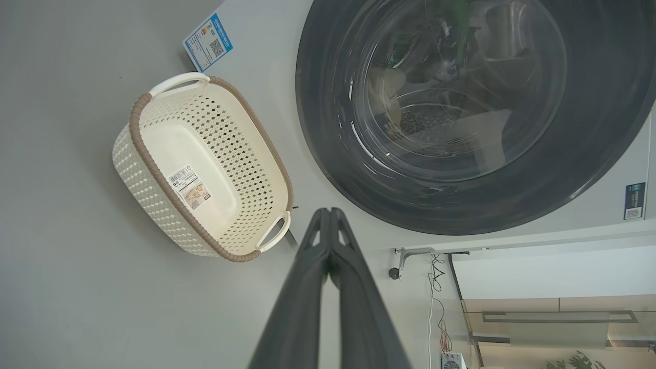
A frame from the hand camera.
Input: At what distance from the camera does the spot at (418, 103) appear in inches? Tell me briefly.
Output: The depth is 17.6 inches.
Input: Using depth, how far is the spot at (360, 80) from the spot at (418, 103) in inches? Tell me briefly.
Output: Best guess: 4.4 inches.
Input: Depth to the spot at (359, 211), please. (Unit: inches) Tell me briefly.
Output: 21.8 inches.
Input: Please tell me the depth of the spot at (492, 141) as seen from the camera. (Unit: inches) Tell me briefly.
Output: 16.6 inches.
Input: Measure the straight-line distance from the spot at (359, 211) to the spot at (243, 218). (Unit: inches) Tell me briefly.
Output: Close to 9.8 inches.
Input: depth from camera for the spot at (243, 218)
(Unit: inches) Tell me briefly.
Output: Estimated at 20.9 inches.
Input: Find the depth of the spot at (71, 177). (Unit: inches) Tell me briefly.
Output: It's 13.3 inches away.
